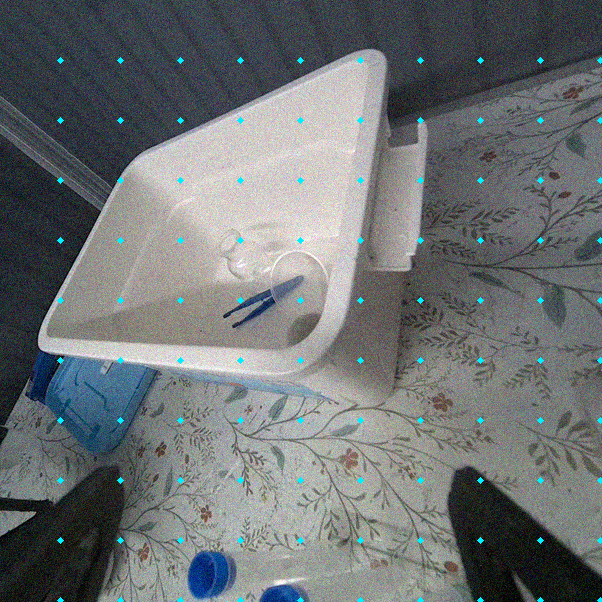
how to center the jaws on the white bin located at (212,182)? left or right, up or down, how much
3.3 inches left; 0.7 inches up

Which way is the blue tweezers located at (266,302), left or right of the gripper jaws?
Left

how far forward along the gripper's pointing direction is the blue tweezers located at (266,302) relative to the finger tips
12.2 inches

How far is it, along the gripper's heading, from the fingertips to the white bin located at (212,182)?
13.8 inches

